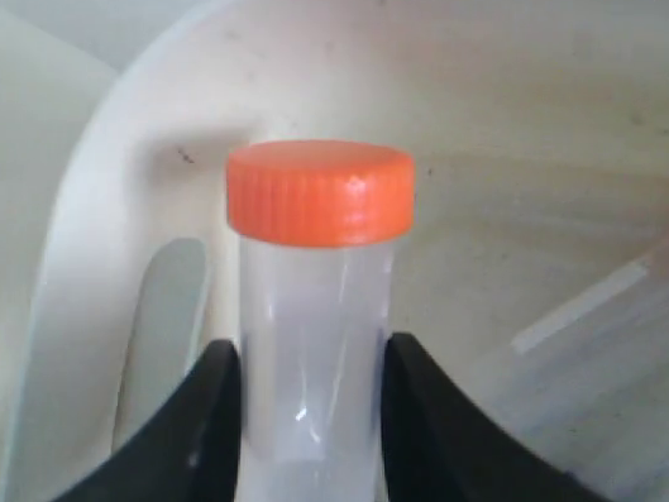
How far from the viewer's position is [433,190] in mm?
225

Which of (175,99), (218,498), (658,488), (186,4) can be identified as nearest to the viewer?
(218,498)

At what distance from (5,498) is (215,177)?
0.255ft

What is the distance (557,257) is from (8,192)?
0.257m

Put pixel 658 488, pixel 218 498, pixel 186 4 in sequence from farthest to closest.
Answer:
pixel 186 4 > pixel 658 488 > pixel 218 498

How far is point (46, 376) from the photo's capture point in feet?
0.404

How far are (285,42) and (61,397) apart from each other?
3.34 inches

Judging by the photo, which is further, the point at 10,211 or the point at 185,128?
the point at 10,211

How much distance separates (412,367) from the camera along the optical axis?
9.9 cm

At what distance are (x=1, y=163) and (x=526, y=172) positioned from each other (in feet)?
0.826

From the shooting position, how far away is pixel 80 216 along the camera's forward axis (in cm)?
11.9

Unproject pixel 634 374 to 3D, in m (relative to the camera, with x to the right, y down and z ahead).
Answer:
(0.094, 0.039, 0.204)

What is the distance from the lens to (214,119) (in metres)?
0.131

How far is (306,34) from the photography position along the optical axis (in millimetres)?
120

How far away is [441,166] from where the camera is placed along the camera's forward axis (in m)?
0.220

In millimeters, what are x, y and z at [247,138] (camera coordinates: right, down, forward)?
(-20, -26, 144)

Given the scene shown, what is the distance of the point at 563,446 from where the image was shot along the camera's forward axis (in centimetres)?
21.3

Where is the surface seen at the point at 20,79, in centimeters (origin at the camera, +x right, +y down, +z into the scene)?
(-15.6, -8.6, 30.2)

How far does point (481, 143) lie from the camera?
206 millimetres

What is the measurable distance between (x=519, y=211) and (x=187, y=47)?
0.140 meters

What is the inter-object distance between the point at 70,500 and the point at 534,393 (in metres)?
0.177

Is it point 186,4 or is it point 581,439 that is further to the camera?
point 186,4

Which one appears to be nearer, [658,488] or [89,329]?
[89,329]
